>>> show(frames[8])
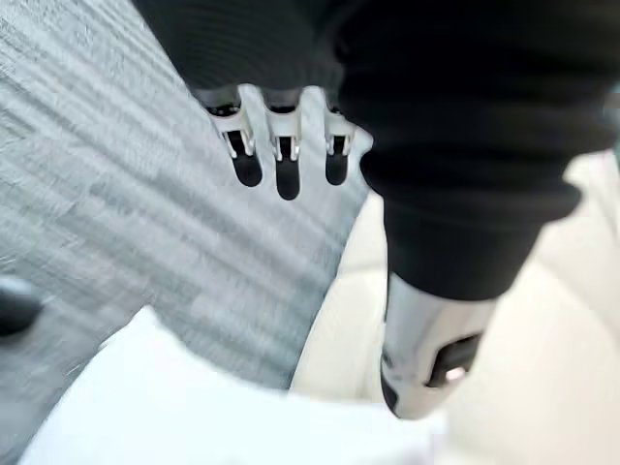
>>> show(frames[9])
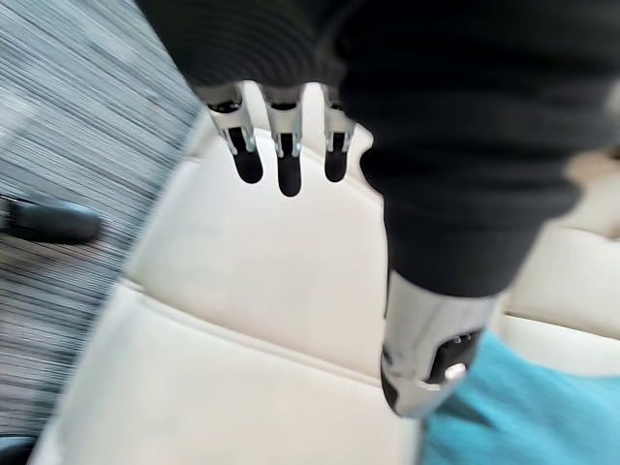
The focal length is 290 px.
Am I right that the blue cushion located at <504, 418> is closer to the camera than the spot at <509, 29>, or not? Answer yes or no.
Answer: No.
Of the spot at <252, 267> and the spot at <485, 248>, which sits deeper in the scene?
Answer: The spot at <252, 267>.
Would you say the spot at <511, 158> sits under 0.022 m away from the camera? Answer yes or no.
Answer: No.
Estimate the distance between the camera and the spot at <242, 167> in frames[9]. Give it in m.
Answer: 0.163 m.
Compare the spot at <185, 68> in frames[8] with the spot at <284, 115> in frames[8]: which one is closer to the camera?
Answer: The spot at <185, 68> in frames[8].
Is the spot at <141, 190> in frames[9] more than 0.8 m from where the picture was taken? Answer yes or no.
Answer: No.
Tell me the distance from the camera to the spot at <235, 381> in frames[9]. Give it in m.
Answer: 0.240 m.
